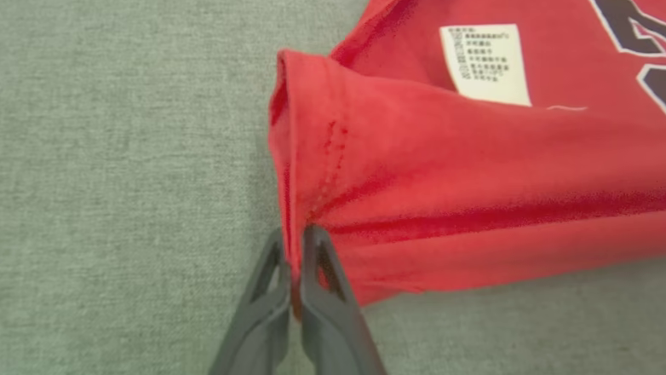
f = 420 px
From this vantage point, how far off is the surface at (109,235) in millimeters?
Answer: Approximately 112 mm
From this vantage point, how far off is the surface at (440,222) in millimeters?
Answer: Approximately 127 mm
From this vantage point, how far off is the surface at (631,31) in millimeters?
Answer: Approximately 207 mm
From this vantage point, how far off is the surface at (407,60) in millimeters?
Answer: Approximately 174 mm
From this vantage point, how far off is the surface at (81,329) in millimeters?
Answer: Approximately 98 mm
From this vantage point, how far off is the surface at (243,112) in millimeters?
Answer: Approximately 141 mm
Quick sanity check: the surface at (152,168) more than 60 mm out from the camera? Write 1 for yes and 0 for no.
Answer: 1
